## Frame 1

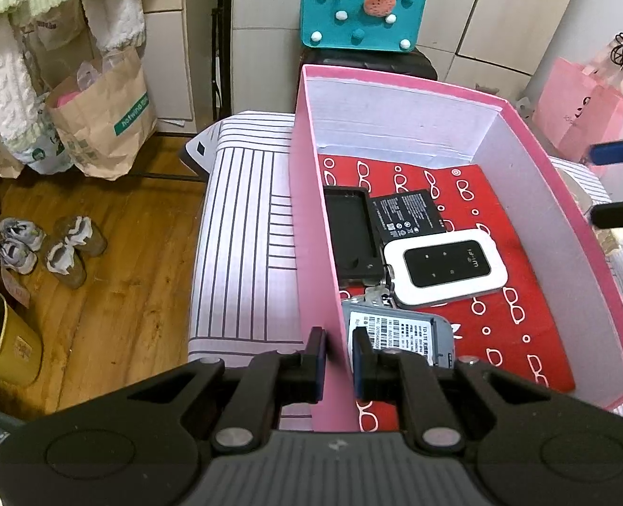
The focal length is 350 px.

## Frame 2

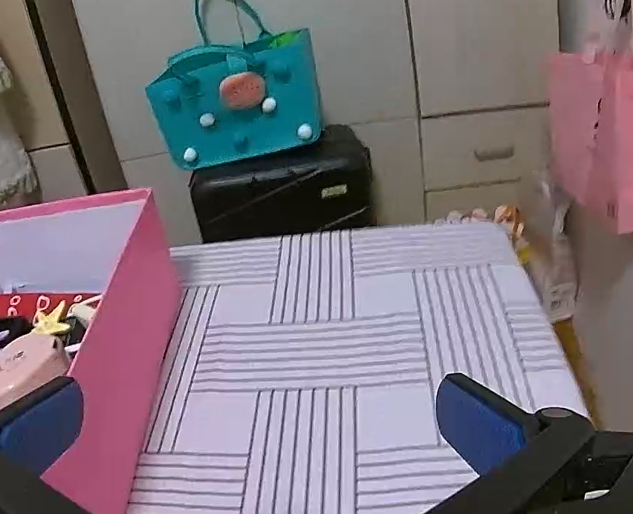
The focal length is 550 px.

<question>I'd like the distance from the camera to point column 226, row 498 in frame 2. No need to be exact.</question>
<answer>33 centimetres</answer>
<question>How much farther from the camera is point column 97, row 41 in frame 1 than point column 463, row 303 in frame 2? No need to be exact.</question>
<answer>32 centimetres</answer>
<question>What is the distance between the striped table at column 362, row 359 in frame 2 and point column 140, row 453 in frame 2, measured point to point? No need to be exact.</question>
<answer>18 centimetres</answer>
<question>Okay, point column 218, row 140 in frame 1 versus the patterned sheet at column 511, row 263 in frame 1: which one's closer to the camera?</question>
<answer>the patterned sheet at column 511, row 263 in frame 1</answer>
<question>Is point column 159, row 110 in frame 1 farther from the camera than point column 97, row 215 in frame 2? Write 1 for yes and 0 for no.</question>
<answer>1</answer>
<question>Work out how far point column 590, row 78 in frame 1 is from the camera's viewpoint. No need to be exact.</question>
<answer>66 centimetres</answer>
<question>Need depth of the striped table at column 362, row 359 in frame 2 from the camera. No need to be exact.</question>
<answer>42 centimetres</answer>
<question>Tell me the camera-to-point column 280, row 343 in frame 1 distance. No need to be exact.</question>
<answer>24 centimetres</answer>
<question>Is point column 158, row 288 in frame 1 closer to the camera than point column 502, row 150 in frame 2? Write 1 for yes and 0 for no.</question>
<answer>1</answer>
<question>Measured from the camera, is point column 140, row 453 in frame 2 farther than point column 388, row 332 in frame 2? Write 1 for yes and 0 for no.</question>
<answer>0</answer>
